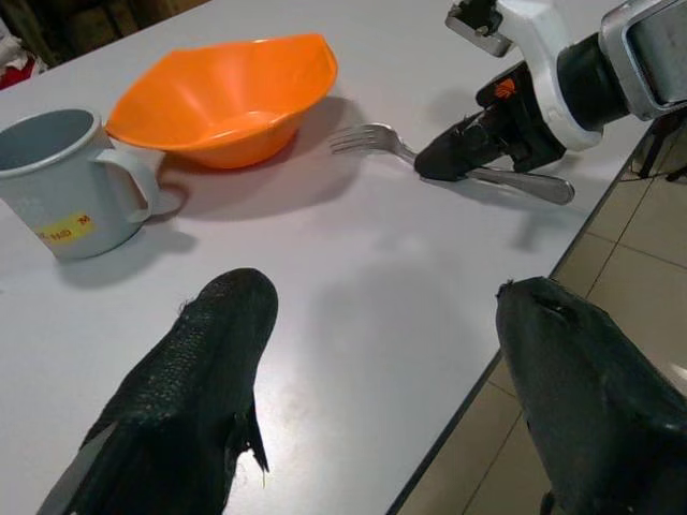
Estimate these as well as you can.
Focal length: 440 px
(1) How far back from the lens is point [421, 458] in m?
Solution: 0.192 metres
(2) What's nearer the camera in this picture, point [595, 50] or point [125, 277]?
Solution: point [595, 50]
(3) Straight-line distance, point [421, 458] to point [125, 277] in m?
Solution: 0.219 metres
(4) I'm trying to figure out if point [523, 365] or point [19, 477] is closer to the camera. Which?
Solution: point [523, 365]
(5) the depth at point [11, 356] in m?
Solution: 0.257 metres
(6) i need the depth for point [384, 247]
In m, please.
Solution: 0.279 metres
